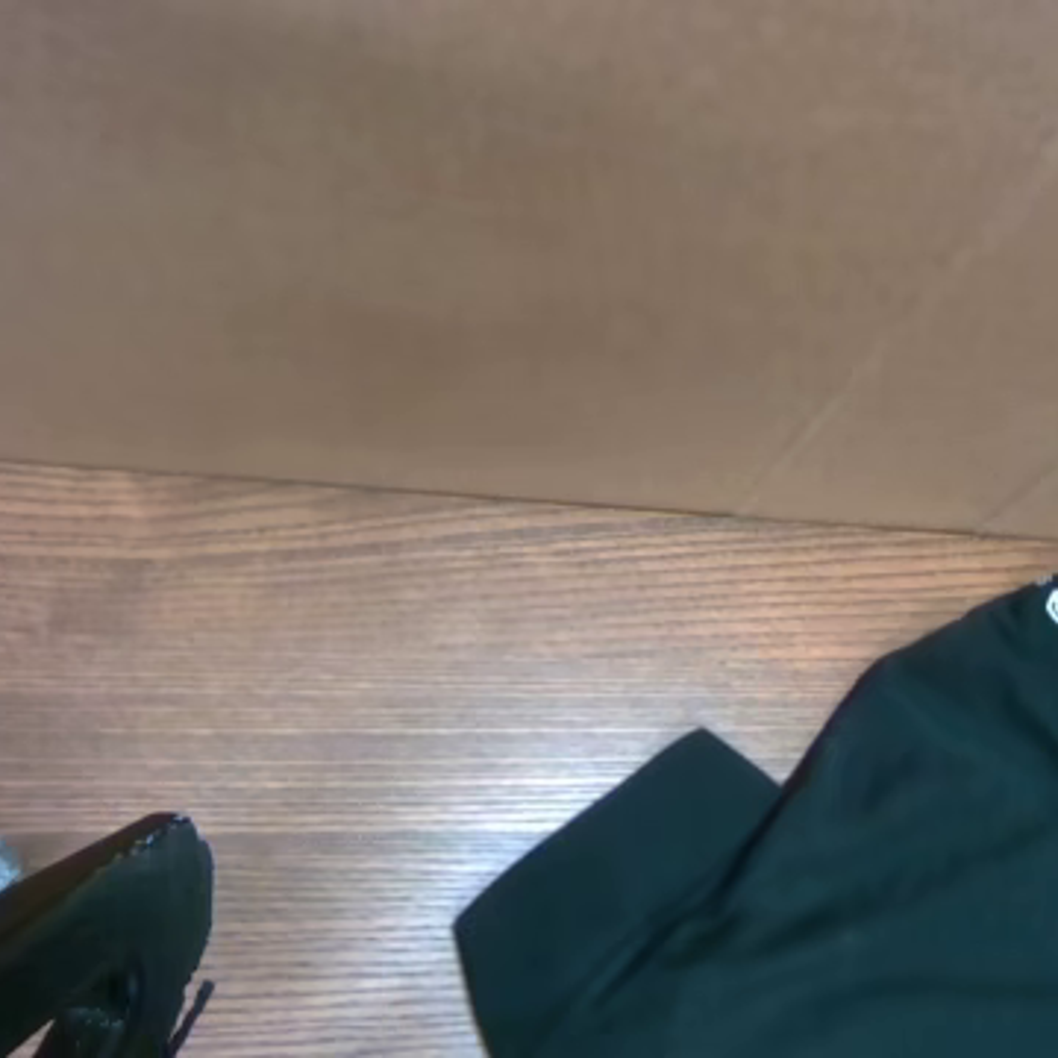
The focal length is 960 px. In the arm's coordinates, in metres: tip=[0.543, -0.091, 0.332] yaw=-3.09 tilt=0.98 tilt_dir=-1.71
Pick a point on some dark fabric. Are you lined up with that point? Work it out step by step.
Dark fabric: at (856, 912)
Spot straight below the gripper: (441, 1000)
Gap right in the image ≈ 0.182 m
Gap up in the image ≈ 0.040 m
Image right, in the arm's axes = (cos(yaw), sin(yaw)) = (cos(-3.09), sin(-3.09)) = (-0.999, -0.052)
Image up, in the arm's axes = (-sin(yaw), cos(yaw)) = (0.052, -0.999)
Move = gap right * image right + gap up * image up = 0.182 * (-0.999, -0.052) + 0.040 * (0.052, -0.999) = (-0.180, -0.049) m
New position = tip + move = (0.543, -0.091) + (-0.180, -0.049) = (0.363, -0.140) m
Length of the move = sqrt((-0.180)^2 + (-0.049)^2) = 0.187 m
Lined up (within 0.02 m)? 0.187 >= 0.02, so no
